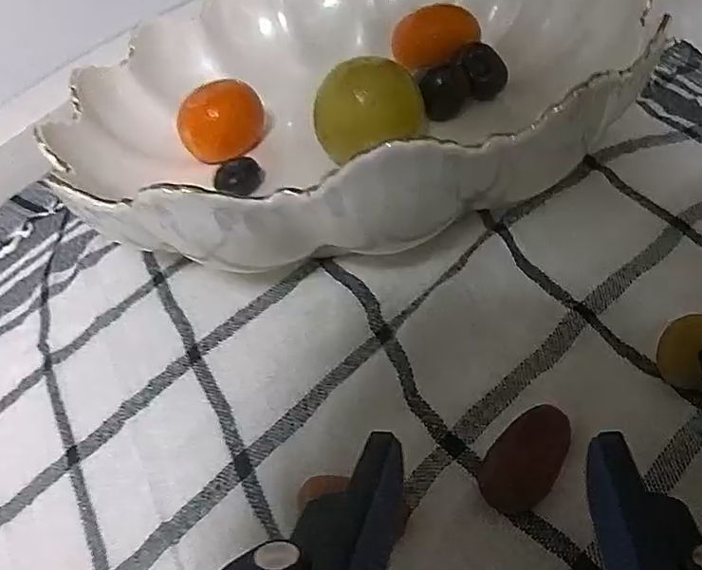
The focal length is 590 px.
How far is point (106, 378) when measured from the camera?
0.694 feet

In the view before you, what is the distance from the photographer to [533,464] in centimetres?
13.6

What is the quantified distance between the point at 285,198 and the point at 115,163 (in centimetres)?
14.7

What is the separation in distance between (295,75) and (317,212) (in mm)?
213

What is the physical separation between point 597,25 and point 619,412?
19.0cm

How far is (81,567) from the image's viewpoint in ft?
0.513

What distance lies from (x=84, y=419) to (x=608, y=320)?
0.190 m

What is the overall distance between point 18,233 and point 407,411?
10.69 inches

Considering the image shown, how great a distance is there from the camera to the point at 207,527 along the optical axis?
157mm

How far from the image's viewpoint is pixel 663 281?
17.7 centimetres

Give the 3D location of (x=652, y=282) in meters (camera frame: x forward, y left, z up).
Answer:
(0.178, -0.101, 0.001)

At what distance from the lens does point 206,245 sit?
0.181 meters

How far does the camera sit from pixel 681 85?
0.268m

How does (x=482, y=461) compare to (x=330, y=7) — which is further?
(x=330, y=7)

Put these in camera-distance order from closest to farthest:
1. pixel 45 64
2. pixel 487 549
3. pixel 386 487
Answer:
pixel 386 487, pixel 487 549, pixel 45 64

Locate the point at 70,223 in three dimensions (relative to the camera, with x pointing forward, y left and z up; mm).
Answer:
(306, 163, 35)

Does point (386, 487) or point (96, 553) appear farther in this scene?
point (96, 553)

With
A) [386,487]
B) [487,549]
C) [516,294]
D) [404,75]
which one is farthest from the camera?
[404,75]

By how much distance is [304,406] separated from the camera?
180 mm

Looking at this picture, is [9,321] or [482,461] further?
[9,321]

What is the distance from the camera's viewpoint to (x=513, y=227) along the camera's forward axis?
214 mm

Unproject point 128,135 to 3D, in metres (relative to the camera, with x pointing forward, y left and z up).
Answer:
(0.283, 0.119, 0.076)

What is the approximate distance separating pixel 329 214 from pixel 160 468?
0.320 ft
